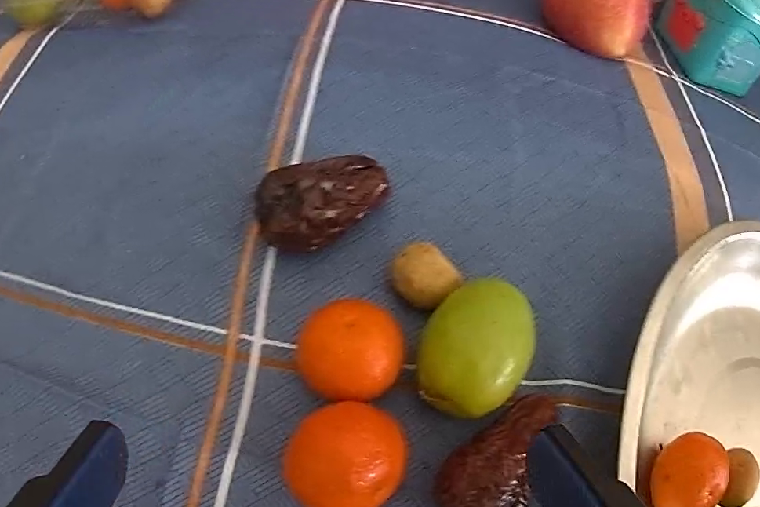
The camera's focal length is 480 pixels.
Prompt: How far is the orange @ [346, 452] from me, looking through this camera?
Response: 13.6 centimeters.

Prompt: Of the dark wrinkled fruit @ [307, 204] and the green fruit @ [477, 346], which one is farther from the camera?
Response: The dark wrinkled fruit.

